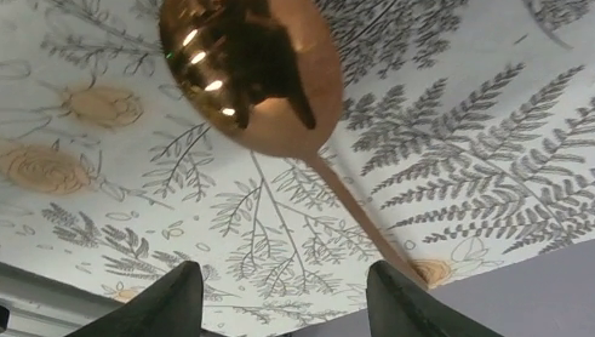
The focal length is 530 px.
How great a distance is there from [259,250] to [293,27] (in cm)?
12.2

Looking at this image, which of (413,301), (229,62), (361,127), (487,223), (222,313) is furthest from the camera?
(222,313)

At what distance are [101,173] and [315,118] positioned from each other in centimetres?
7.7

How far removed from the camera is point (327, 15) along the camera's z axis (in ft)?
0.417

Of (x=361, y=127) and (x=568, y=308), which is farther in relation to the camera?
(x=568, y=308)

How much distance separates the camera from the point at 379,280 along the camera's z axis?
125mm

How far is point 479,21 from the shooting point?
0.133 m

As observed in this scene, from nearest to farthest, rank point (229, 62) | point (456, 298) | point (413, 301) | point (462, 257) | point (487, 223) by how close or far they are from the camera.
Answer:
point (413, 301) < point (229, 62) < point (487, 223) < point (462, 257) < point (456, 298)

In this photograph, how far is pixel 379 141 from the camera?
0.169m

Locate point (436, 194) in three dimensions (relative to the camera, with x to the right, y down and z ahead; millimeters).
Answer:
(52, 10, 198)

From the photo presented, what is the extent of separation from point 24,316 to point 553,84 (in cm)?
26.0

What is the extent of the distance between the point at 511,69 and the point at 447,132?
0.029 m

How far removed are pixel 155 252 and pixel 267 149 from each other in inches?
3.82

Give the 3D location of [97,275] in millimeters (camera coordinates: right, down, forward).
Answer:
(-91, 49, 232)

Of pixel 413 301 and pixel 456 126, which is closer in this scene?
pixel 413 301

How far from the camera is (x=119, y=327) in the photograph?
0.089 metres

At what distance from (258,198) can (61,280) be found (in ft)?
0.362

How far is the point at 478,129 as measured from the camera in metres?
0.168

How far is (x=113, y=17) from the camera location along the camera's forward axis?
0.401 feet

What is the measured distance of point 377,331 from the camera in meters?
0.131

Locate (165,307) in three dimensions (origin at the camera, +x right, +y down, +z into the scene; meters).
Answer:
(-0.027, 0.028, 0.103)

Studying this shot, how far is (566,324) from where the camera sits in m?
0.298

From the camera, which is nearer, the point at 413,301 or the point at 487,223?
the point at 413,301
